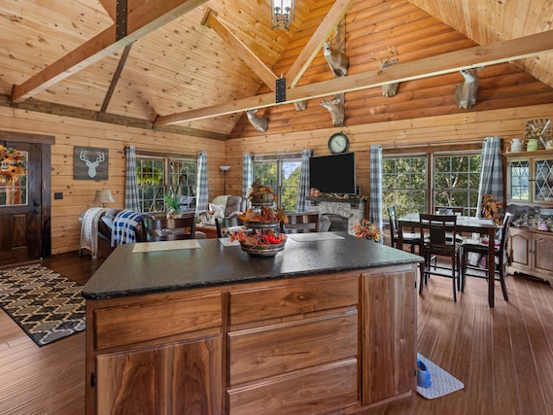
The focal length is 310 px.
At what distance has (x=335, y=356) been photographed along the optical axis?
5.68ft

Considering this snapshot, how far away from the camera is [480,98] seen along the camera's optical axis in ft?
17.1

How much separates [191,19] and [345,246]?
17.5ft

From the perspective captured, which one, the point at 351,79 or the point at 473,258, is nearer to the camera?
the point at 351,79

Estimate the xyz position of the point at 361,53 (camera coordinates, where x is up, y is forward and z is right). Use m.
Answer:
(3.21, 6.42, 1.77)

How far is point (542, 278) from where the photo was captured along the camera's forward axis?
13.9ft

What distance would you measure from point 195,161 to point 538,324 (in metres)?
7.33

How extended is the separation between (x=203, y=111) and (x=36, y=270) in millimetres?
3939

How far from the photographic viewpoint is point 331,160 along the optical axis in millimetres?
6577

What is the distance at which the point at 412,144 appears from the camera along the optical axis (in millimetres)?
5883

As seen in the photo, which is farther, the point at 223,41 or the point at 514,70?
the point at 223,41

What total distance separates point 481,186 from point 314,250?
4.38m

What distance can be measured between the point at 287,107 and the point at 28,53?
5.01 m

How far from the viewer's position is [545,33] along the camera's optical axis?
2.90 metres

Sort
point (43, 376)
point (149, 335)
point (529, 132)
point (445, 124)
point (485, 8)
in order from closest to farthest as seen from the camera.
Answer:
1. point (149, 335)
2. point (43, 376)
3. point (485, 8)
4. point (529, 132)
5. point (445, 124)

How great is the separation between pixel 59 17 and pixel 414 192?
258 inches

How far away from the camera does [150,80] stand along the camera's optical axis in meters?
6.25

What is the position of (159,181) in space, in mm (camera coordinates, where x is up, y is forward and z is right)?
(631, 7402, -2809)

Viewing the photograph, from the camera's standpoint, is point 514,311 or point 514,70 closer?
point 514,311

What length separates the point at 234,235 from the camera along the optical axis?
204cm

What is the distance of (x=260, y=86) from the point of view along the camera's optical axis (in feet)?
26.7

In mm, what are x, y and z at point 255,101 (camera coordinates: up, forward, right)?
(1802, 5231, -365)

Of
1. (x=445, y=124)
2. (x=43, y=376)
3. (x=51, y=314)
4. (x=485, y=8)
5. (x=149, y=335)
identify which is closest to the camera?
(x=149, y=335)
